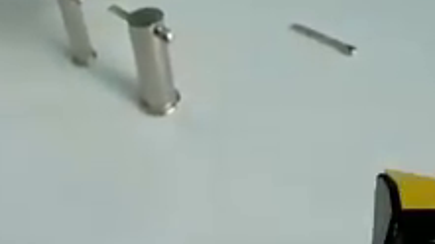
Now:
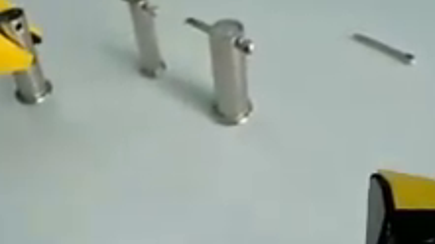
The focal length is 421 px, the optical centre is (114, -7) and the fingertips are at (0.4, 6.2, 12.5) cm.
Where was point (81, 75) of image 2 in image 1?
[17, 64]
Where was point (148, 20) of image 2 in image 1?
[75, 9]
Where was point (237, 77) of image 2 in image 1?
[160, 66]
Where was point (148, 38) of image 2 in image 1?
[77, 26]
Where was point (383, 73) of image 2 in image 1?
[325, 64]
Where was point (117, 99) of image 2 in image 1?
[50, 88]
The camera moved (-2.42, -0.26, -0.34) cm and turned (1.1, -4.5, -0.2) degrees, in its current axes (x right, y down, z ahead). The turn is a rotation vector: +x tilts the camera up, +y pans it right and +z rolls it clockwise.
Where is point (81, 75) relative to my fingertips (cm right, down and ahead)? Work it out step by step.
Match in image 1: (17, 64)
Lens distortion: too large to triangulate
Depth by eye ≈ 31.6 cm
Right of the camera = (x − centre x) × depth / focal length = (81 − 114) × 31.6 / 421 = -2.5 cm
Down from the camera = (y − centre y) × depth / focal length = (75 − (-7)) × 31.6 / 421 = 6.2 cm
Offset = (right, down, depth) − fingertips = (-2.5, 6.2, 31.6) − (0.4, 6.2, 12.5) = (-2.9, 0.0, 19.1) cm
Is that point where the fingertips would close? no
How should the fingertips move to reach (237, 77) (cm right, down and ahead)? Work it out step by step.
Match in image 1: (160, 66)
Lens distortion: too large to triangulate
Depth by eye ≈ 22.2 cm
Right of the camera ≈ 6.8 cm
Down from the camera ≈ 4.6 cm
Offset = (right, down, depth) − fingertips = (6.8, 4.6, 22.2) − (0.4, 6.2, 12.5) = (6.4, -1.6, 9.7) cm
Is that point where the fingertips would close? no
